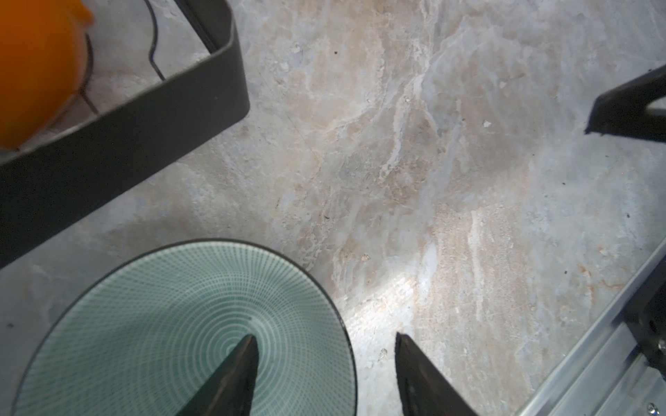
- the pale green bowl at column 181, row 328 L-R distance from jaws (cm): 7.2 to the left
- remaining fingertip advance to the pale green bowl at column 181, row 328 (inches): 0.6
